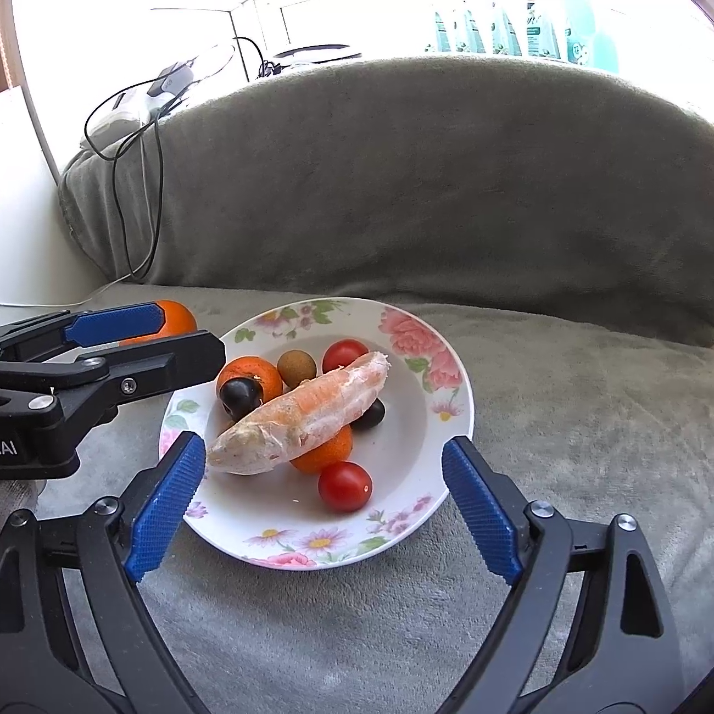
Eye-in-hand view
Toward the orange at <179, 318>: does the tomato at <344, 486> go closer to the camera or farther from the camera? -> Farther
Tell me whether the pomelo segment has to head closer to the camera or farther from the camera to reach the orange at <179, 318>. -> Farther
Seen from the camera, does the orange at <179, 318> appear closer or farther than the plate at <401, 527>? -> Farther
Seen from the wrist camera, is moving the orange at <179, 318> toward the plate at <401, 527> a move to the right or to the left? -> Right
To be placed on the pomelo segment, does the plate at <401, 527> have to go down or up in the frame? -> Up
